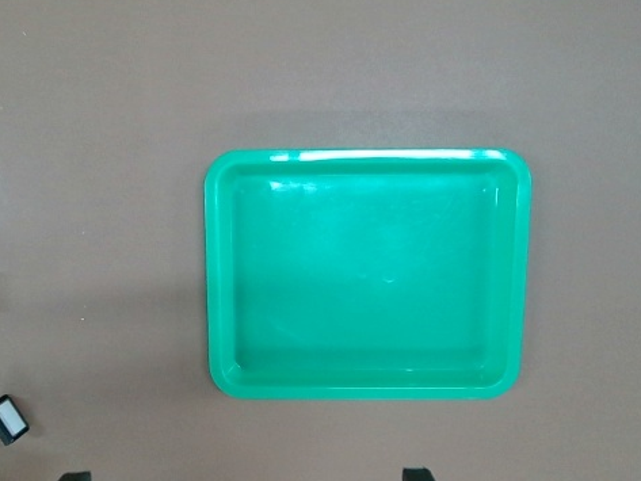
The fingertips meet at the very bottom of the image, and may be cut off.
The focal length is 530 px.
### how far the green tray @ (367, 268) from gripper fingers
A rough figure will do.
43 cm

